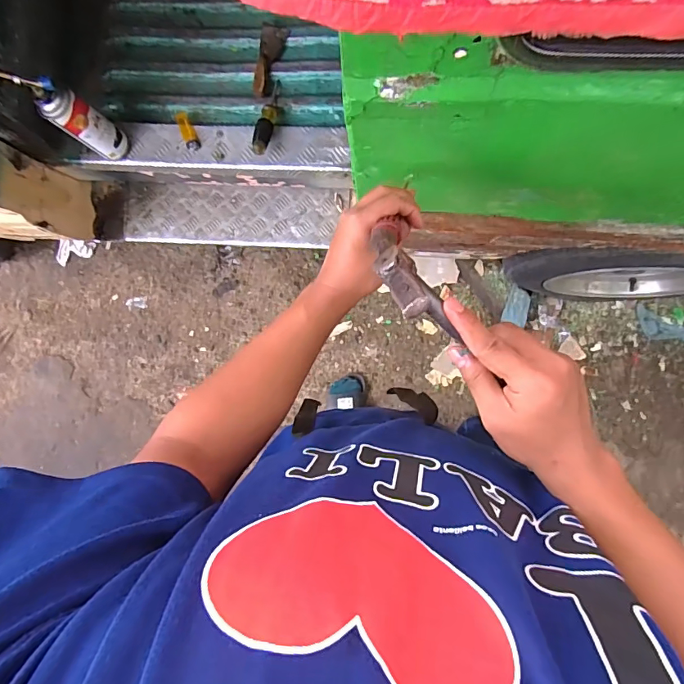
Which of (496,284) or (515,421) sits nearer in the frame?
(515,421)

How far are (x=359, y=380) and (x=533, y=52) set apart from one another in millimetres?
1022

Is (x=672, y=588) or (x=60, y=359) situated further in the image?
(x=60, y=359)

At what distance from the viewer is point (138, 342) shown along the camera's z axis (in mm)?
1367

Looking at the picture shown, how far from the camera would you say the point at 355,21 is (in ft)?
1.146

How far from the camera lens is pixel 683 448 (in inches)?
48.72

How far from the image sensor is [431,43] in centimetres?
37.7

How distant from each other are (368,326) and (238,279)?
41.6 centimetres

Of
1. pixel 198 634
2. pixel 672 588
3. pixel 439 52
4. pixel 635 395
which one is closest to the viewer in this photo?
pixel 198 634

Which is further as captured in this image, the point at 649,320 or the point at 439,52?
the point at 649,320

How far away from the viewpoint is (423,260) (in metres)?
1.303

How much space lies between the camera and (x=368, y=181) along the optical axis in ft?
1.938

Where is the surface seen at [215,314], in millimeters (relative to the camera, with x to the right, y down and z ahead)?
(-387, -82, 1372)

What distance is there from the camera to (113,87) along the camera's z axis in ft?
3.068

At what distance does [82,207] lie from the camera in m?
1.037

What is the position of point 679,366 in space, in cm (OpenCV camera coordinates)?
(90.4, 6.8, 125.0)

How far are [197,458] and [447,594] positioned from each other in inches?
8.71

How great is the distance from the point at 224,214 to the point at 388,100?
80.3cm

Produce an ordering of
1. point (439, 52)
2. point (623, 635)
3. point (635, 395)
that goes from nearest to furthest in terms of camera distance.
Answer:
point (623, 635) < point (439, 52) < point (635, 395)

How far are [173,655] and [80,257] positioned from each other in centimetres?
145.0

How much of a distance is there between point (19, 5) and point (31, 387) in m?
1.002

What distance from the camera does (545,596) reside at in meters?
0.233

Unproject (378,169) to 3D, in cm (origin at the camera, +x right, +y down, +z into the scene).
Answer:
(4.4, -21.7, 57.8)
